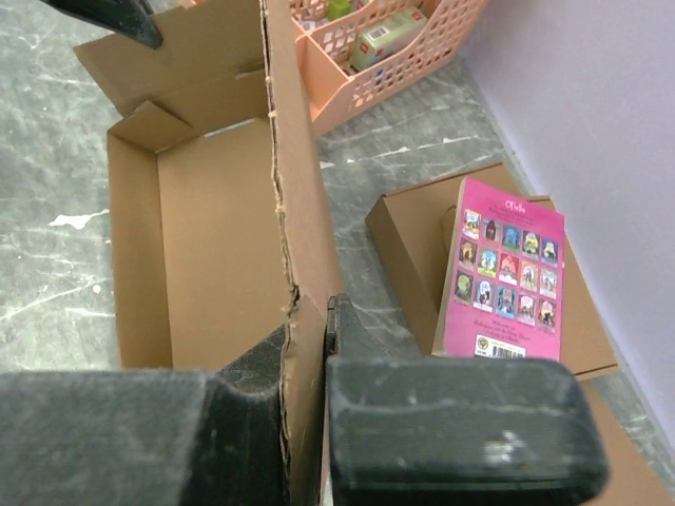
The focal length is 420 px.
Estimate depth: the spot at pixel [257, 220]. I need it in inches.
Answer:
~16.1 inches
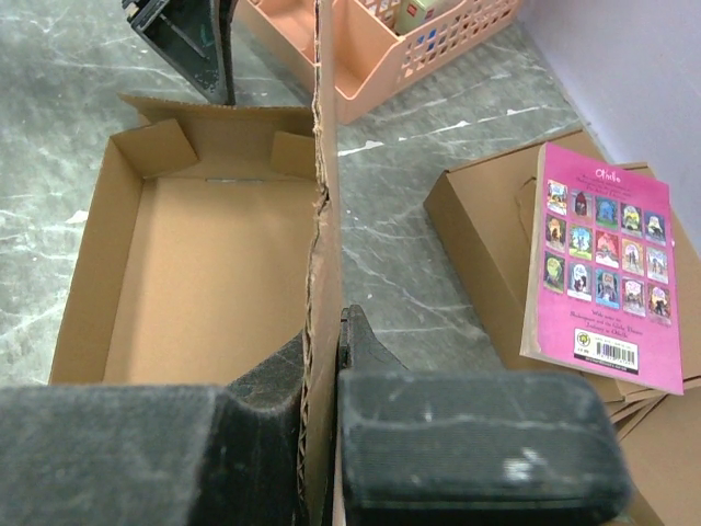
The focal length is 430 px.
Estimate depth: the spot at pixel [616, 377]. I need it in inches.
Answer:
~12.6 inches
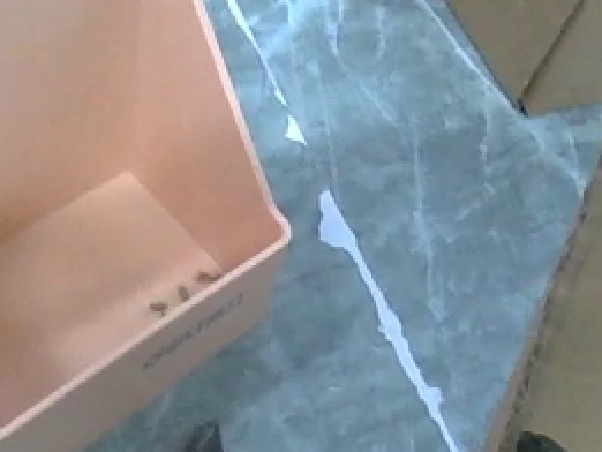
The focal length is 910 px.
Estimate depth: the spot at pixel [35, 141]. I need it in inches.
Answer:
~9.1 inches
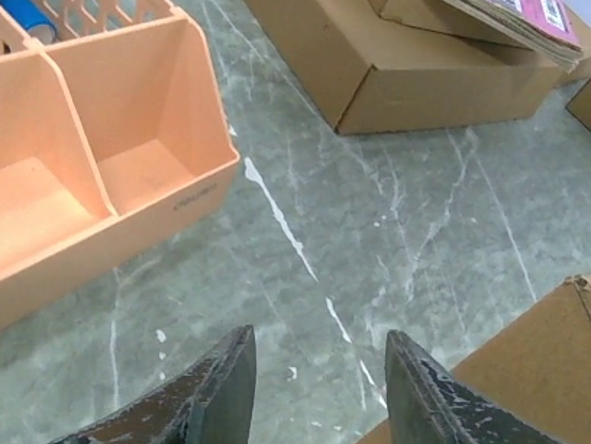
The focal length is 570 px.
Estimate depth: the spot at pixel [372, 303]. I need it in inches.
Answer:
~13.6 inches
